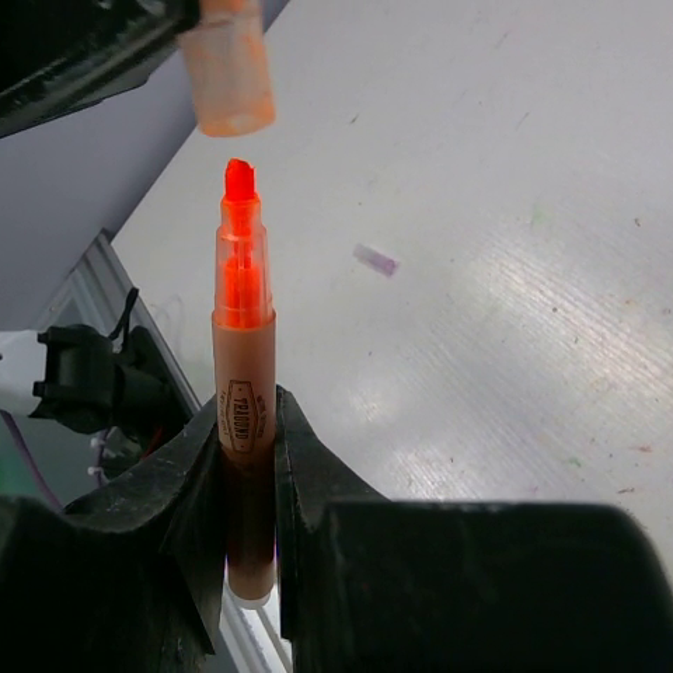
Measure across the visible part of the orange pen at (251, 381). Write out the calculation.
Real size ≈ 1.0 cm
Edge pixels: (216, 381), (274, 381)
Apparent size = 274 - 216 = 58 px
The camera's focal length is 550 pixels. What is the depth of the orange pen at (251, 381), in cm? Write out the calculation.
Depth = focal length * real size / apparent size = 550 * 1.0 / 58 = 9.5 cm
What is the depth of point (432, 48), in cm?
50.5
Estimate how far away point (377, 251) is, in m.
0.482
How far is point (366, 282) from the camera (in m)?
0.480
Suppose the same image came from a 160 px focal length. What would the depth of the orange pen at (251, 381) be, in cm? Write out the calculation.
Depth = focal length * real size / apparent size = 160 * 1.0 / 58 = 2.8 cm
